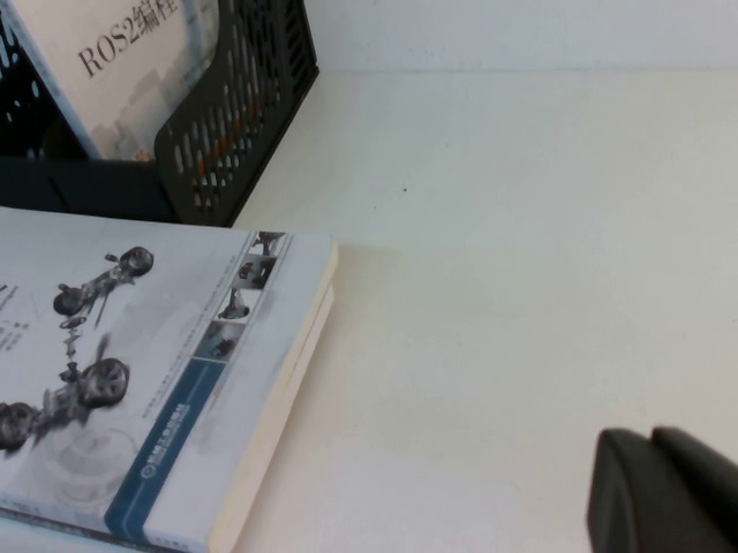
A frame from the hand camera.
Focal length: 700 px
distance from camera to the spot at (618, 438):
11.0 centimeters
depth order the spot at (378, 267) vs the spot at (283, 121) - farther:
The spot at (283, 121)
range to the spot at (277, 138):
58.8 centimeters
